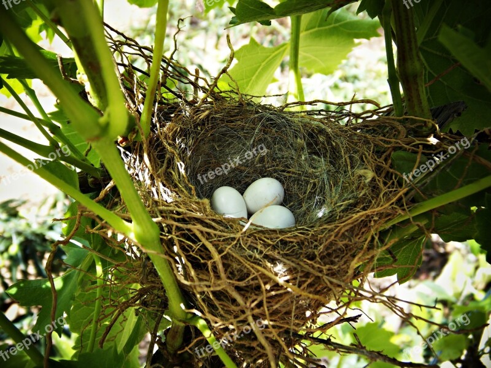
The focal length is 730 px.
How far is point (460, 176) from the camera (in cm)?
24.8
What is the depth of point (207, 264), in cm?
24.6
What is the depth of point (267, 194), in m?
0.327
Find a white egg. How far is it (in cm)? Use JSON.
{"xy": [274, 217], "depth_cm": 31.1}
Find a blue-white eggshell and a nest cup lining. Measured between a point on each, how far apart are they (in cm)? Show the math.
Blue-white eggshell: pixel (263, 194), depth ≈ 32.7 cm
Nest cup lining: pixel (278, 160), depth ≈ 34.0 cm
Difference in the image plane ≈ 1.8 cm
Depth difference = 34.0 - 32.7 = 1.3 cm
Total distance = √(difference in the image plane² + depth difference²) = √(1.8² + 1.3²) = 2.2 cm
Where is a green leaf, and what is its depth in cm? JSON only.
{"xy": [312, 49], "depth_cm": 37.7}
